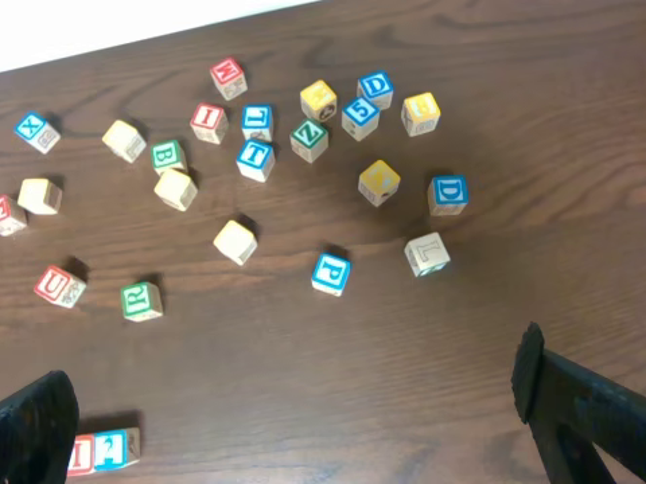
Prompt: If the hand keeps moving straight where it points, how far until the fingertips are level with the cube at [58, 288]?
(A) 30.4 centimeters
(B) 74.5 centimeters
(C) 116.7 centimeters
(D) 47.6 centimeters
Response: (A)

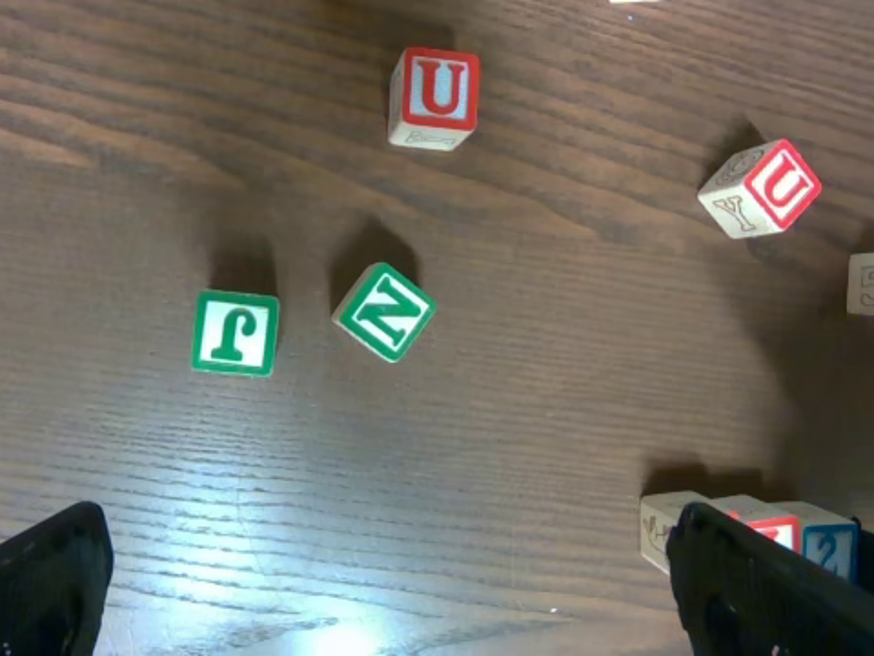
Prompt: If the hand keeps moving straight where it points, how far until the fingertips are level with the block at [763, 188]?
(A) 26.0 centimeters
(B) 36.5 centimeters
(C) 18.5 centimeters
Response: (C)

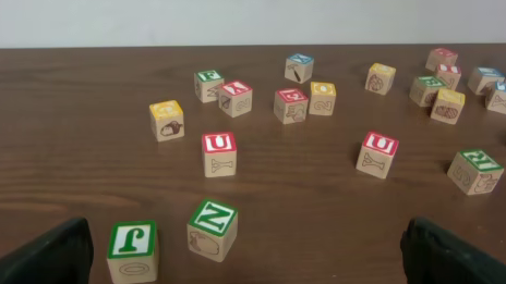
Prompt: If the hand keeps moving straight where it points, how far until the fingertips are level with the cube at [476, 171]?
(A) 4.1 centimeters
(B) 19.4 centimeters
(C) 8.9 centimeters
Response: (B)

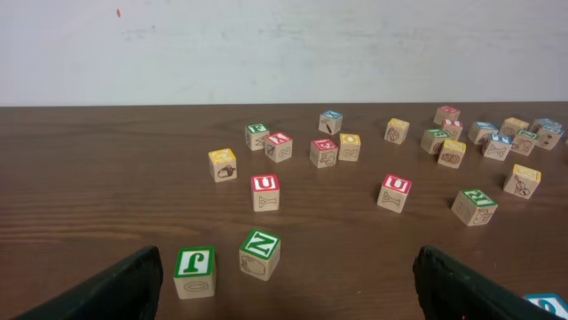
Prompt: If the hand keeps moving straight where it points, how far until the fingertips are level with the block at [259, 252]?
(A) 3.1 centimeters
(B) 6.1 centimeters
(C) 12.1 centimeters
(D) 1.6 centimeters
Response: (C)

